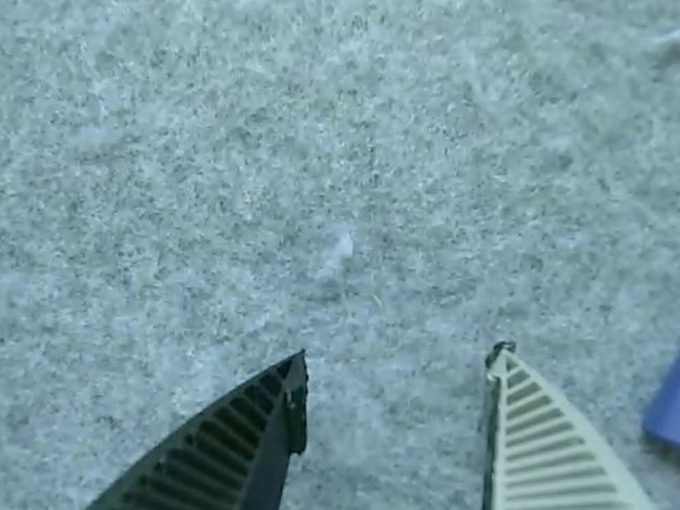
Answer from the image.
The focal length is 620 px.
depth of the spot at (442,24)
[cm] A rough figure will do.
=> Roughly 13 centimeters.
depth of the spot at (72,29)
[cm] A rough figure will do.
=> Roughly 15 centimeters.
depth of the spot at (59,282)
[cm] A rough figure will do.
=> Roughly 15 centimeters.
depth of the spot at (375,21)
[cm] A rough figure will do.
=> Roughly 14 centimeters.
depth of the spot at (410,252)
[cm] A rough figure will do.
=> Roughly 14 centimeters.
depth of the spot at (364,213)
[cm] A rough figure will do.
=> Roughly 14 centimeters.
